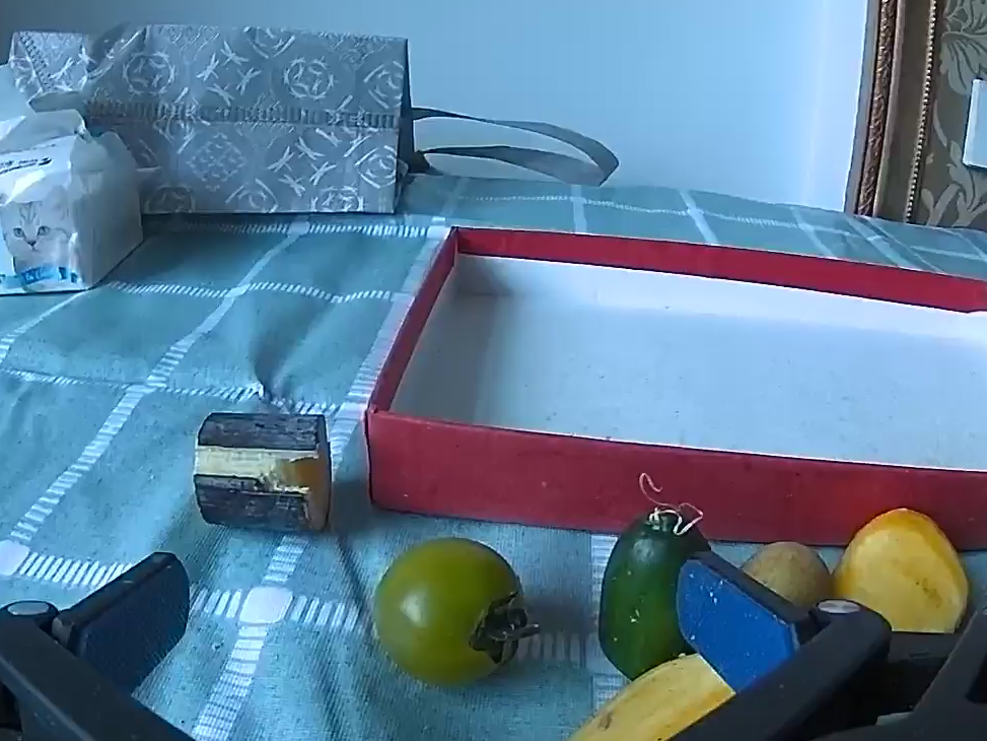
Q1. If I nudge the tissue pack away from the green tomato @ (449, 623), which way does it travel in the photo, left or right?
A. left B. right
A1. A

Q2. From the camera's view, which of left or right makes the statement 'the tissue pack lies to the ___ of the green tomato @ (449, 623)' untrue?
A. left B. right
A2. B

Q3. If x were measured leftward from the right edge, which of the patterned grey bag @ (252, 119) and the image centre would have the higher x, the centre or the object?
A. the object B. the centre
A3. A

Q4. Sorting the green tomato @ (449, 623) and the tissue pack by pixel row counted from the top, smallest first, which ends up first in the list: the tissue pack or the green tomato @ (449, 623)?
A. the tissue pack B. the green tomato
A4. A

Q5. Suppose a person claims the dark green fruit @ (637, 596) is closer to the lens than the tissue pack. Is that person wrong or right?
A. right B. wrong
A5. A

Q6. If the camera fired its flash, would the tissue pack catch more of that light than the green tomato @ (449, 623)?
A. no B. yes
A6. A

